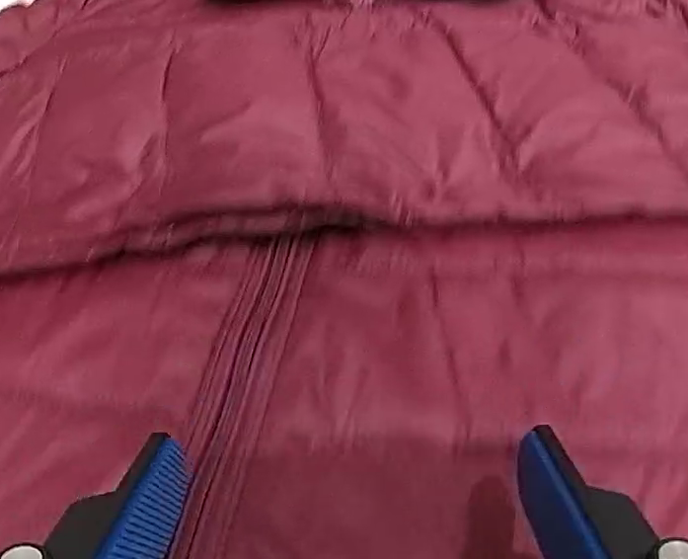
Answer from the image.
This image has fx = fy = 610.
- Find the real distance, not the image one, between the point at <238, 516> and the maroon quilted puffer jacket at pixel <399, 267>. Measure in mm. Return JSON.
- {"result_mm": 85}
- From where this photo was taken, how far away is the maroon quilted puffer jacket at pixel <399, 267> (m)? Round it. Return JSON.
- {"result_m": 0.18}
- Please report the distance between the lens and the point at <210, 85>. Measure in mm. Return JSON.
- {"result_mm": 258}
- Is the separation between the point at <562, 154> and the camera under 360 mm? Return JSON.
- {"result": true}
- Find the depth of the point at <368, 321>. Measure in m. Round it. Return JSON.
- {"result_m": 0.16}
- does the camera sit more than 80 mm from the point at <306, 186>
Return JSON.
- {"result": true}
